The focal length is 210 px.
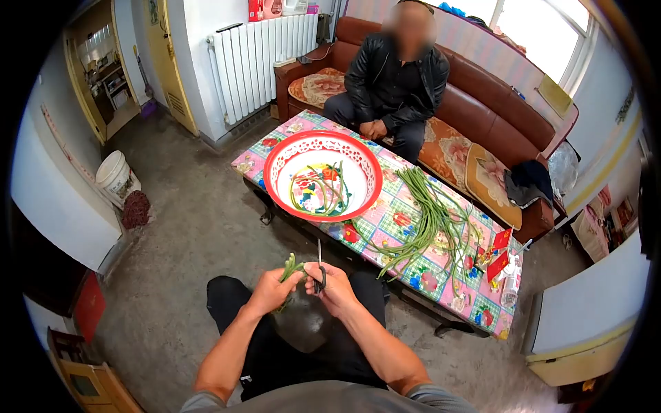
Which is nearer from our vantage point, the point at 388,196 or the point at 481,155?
the point at 388,196

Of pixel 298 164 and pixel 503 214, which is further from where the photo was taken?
pixel 503 214

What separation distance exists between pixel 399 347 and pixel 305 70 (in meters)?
1.78

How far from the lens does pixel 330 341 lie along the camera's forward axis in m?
0.52

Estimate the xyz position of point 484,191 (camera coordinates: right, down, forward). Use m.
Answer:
(0.831, -0.088, 0.957)

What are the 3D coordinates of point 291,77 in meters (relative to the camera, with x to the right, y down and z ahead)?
(-0.325, -0.980, 1.362)

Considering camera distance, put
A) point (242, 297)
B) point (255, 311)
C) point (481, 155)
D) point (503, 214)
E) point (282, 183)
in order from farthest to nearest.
point (481, 155)
point (503, 214)
point (282, 183)
point (242, 297)
point (255, 311)

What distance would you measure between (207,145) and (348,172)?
4.215 ft

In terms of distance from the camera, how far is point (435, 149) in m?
1.10

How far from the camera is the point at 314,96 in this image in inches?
48.71

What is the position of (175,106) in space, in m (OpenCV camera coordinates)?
(-1.352, -0.862, 1.263)

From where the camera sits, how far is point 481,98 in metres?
1.03

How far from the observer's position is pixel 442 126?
4.137ft

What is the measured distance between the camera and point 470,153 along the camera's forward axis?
115.1 centimetres

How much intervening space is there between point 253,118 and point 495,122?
73.45 inches

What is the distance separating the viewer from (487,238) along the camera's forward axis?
0.69 meters

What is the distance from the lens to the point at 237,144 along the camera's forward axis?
1.44 meters

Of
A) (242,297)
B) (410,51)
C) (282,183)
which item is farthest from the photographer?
(410,51)

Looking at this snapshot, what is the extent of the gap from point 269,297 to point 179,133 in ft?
5.67

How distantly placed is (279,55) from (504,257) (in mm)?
1645

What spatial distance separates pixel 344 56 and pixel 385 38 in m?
0.61

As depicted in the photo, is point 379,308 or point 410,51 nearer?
point 379,308

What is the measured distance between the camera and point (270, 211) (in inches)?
42.31
